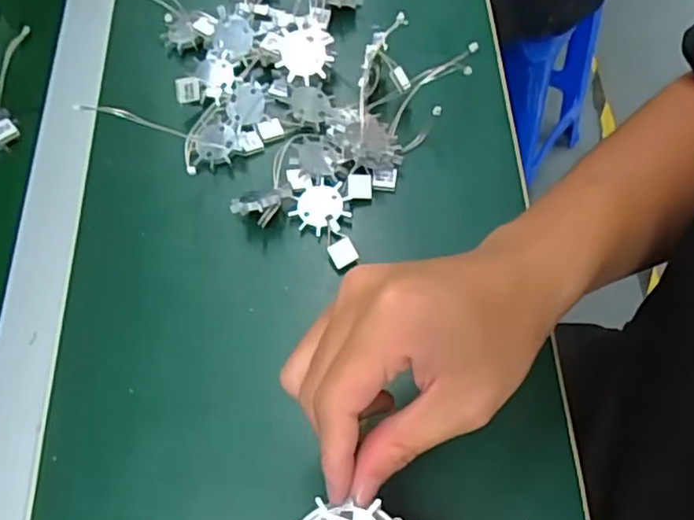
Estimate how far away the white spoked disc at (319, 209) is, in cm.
40.7
